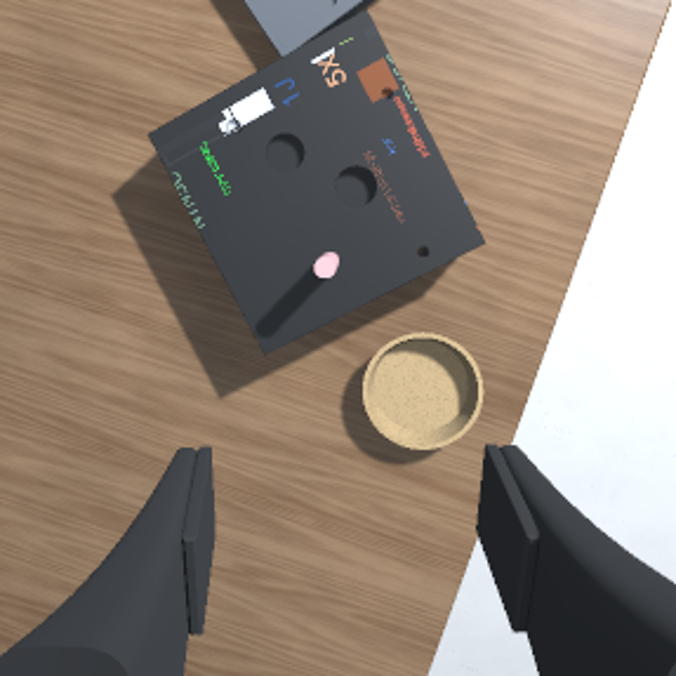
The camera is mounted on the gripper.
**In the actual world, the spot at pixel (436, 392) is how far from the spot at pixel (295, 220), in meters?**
roughly 0.132 m

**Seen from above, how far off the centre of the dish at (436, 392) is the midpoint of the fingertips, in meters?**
roughly 0.062 m

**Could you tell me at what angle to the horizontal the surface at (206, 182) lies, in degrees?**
roughly 0 degrees

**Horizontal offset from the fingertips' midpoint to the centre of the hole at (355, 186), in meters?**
roughly 0.061 m

